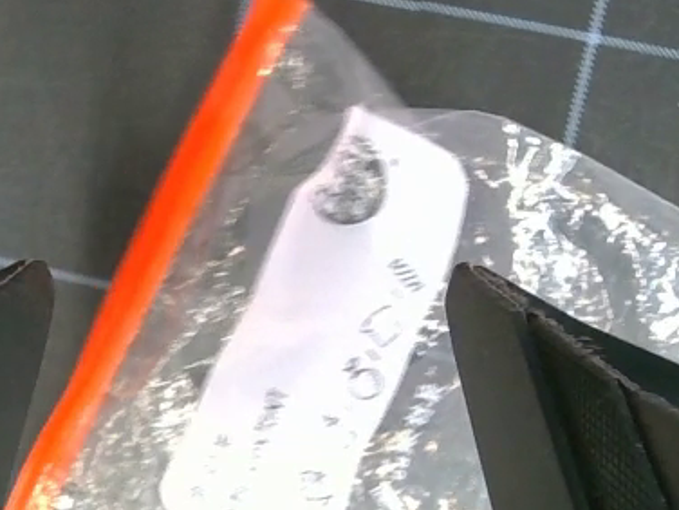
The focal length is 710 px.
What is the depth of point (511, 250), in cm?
22.3
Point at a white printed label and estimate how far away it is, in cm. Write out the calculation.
Pixel: (302, 384)
Edges: (246, 311), (399, 380)
Span in the image = sqrt((399 - 246)**2 + (380 - 311)**2) = 168 px
Actual span ~ 5.0 cm
Distance from the camera = focal length * actual span / span in the image = 710 * 5.0 / 168 = 21.1 cm
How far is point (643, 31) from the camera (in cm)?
21.7
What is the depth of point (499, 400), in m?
0.121
